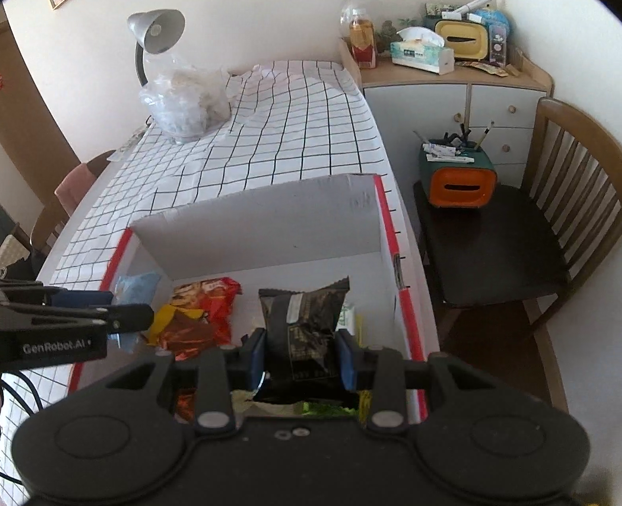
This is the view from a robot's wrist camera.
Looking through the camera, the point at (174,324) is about 9.8 in away.
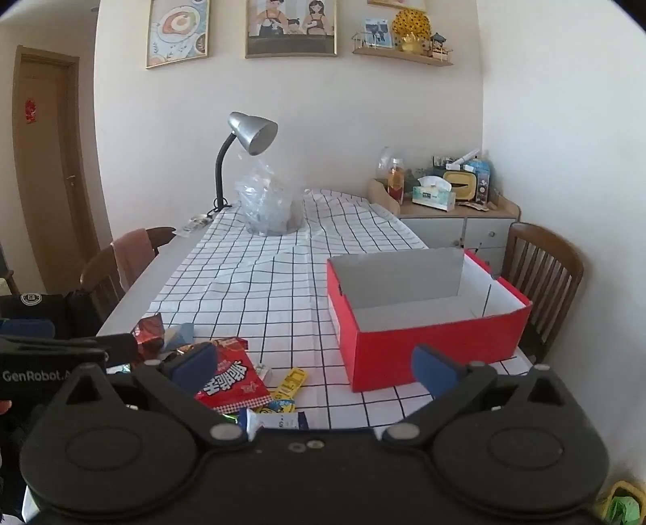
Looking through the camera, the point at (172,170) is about 46.0 in away.
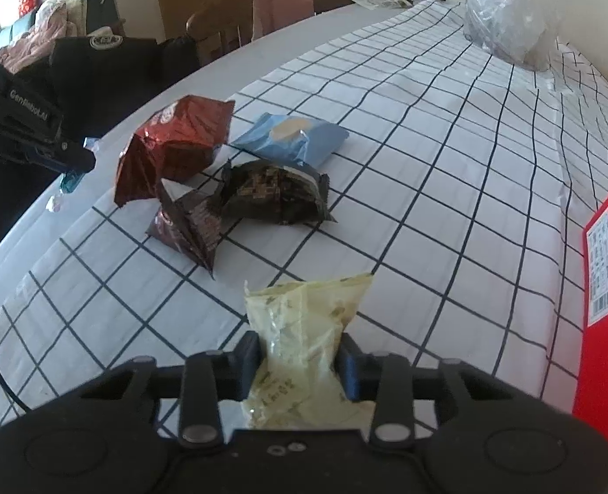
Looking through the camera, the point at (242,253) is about 8.2 in away.
